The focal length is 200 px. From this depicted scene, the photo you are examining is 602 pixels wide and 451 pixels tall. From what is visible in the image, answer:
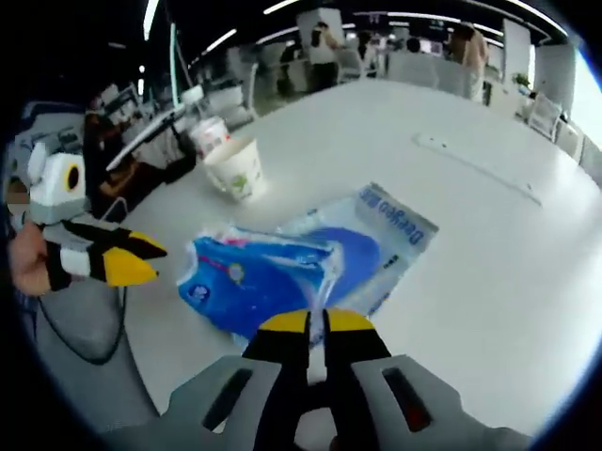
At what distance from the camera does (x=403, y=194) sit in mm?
235

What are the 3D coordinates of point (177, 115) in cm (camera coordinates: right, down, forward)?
(-33.2, -26.2, 36.1)

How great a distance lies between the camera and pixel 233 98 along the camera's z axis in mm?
1511

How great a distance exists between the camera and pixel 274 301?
142 mm

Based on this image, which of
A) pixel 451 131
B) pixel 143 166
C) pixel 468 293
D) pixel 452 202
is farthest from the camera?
pixel 143 166

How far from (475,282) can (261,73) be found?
501.2 centimetres

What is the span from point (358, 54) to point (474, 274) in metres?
2.976

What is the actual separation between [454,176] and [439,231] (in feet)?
0.397

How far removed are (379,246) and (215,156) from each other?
0.783 ft

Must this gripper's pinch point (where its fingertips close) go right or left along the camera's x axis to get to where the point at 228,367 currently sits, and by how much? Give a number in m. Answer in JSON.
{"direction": "left", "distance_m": 0.039}

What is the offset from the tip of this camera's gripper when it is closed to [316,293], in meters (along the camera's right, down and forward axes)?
(-0.007, -0.003, 0.009)

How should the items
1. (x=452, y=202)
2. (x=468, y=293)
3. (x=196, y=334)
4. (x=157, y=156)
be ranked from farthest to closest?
(x=157, y=156) → (x=452, y=202) → (x=196, y=334) → (x=468, y=293)

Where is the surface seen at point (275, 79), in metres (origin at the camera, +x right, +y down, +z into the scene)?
(-0.780, -3.094, 3.519)

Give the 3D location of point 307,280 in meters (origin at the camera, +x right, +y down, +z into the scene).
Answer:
(-0.003, 0.043, 0.138)

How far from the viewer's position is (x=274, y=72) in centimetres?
339.3

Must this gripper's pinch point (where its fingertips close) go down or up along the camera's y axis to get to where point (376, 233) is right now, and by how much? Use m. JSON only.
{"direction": "up", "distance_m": 0.042}

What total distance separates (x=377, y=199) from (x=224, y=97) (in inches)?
76.03

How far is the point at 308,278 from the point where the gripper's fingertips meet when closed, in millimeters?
21

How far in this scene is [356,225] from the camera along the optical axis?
0.675 ft

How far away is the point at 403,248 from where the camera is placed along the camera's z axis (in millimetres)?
172

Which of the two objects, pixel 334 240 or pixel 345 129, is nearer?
pixel 334 240

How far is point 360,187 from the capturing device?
0.257 m

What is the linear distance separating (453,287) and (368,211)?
12.2cm

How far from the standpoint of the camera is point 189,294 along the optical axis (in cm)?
15.2

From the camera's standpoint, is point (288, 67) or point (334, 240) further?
point (288, 67)

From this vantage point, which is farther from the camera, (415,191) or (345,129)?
(345,129)

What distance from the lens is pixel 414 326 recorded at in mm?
135
